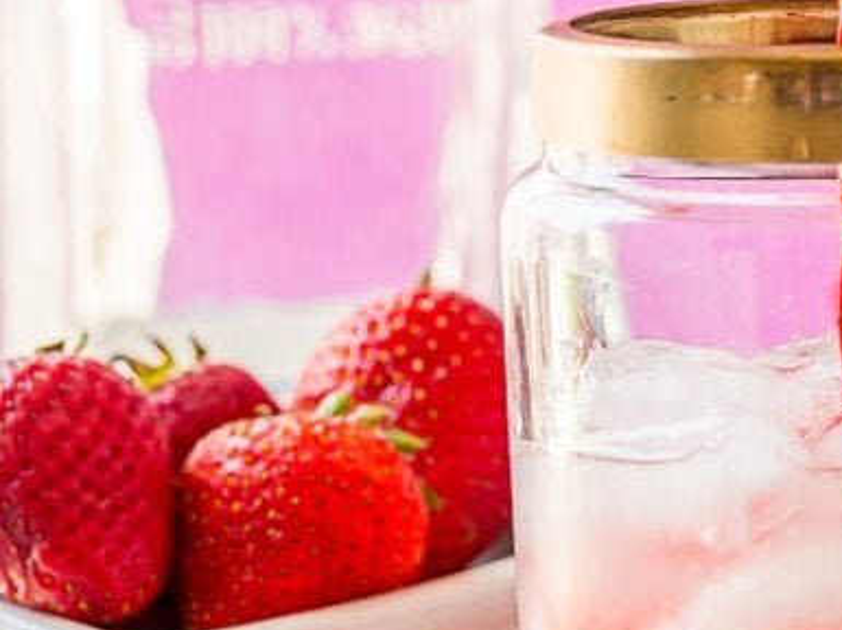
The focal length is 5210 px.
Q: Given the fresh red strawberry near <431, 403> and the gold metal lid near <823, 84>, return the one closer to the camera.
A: The gold metal lid.
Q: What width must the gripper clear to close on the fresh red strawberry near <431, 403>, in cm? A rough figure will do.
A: About 3cm.
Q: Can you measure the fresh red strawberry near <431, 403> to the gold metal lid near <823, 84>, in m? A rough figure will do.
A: About 0.20m.
